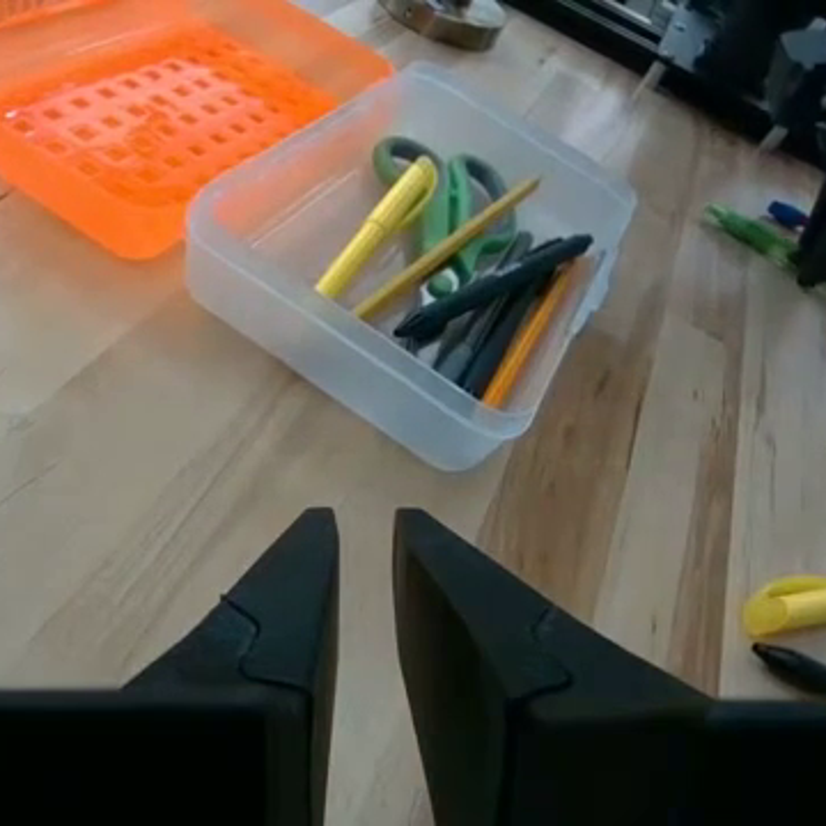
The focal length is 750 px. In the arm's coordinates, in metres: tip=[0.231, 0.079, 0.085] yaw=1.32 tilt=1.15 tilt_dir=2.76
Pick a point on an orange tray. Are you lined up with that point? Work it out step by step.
Orange tray: pixel (120, 104)
Spot straight below the gripper: (238, 771)
Error right in the picture: about -0.077 m
Error up in the picture: about 0.272 m
Picture right, in the arm's axes = (cos(yaw), sin(yaw)) = (cos(1.32), sin(1.32)) = (0.248, 0.969)
Picture up, in the arm's axes = (-sin(yaw), cos(yaw)) = (-0.969, 0.248)
Move = error right * picture right + error up * picture up = -0.077 * (0.248, 0.969) + 0.272 * (-0.969, 0.248) = (-0.283, -0.007) m
Target = tip + move = (0.231, 0.079) + (-0.283, -0.007) = (-0.052, 0.072) m
Length of the move = sqrt((-0.283)^2 + (-0.007)^2) = 0.283 m
Lined up (within 0.02 m)? 0.283 >= 0.02, so no
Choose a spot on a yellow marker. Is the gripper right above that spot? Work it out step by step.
Yellow marker: pixel (375, 230)
Spot straight below the gripper: (238, 771)
Error right in the picture: about 0.037 m
Error up in the picture: about 0.206 m
Picture right, in the arm's axes = (cos(yaw), sin(yaw)) = (cos(1.32), sin(1.32)) = (0.248, 0.969)
Picture up, in the arm's axes = (-sin(yaw), cos(yaw)) = (-0.969, 0.248)
Move = error right * picture right + error up * picture up = 0.037 * (0.248, 0.969) + 0.206 * (-0.969, 0.248) = (-0.190, 0.087) m
Target = tip + move = (0.231, 0.079) + (-0.190, 0.087) = (0.041, 0.166) m
Length of the move = sqrt((-0.190)^2 + 0.087^2) = 0.209 m
Lined up (within 0.02 m)? 0.209 >= 0.02, so no
